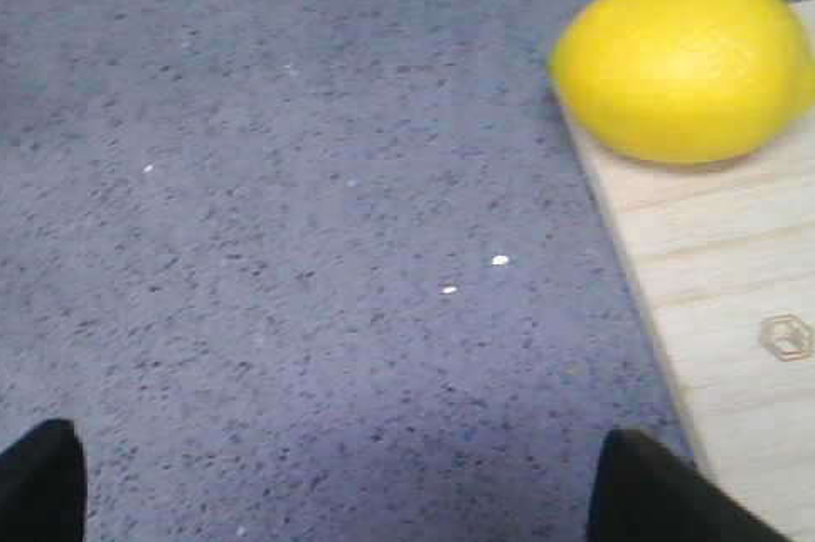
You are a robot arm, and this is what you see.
Relative to where the gripper currently aims, the lemon at column 682, row 66 lies 11.3 cm to the right and 3.2 cm up.
Depth-wise, along the approach, the lemon at column 682, row 66 lies in front of the fingers by 17.5 cm.
